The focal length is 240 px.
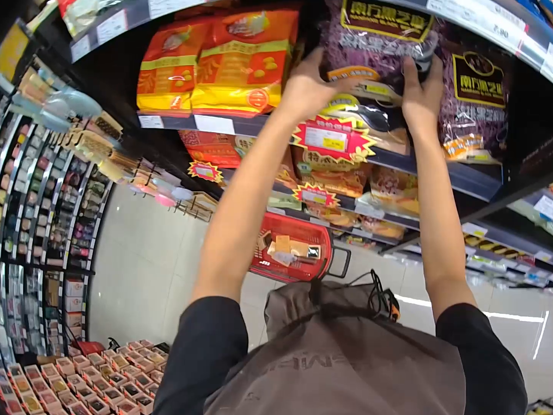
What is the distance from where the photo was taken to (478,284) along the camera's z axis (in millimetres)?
1106

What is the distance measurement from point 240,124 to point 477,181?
18.42 inches

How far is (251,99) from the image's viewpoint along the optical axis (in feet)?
1.301

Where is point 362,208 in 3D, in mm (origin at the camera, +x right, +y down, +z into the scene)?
(263, 1, 686)

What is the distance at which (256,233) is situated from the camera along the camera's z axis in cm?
32.8

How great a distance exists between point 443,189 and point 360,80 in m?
0.210

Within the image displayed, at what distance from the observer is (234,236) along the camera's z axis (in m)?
0.306

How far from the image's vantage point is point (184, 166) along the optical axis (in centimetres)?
82.3

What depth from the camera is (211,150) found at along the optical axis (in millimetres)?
767

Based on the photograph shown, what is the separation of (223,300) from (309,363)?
13.2 cm

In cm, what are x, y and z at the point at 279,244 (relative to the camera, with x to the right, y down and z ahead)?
(2.0, 23.0, 146.8)

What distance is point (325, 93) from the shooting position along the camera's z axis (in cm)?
30.7

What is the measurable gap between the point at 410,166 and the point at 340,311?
0.317 m

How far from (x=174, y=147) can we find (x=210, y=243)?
0.541m

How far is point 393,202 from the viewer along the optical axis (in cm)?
60.2

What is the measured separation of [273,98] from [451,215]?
0.352 meters

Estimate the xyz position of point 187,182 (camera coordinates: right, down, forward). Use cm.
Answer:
(-37.6, -10.6, 93.6)

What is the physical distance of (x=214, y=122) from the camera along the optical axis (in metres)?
0.465
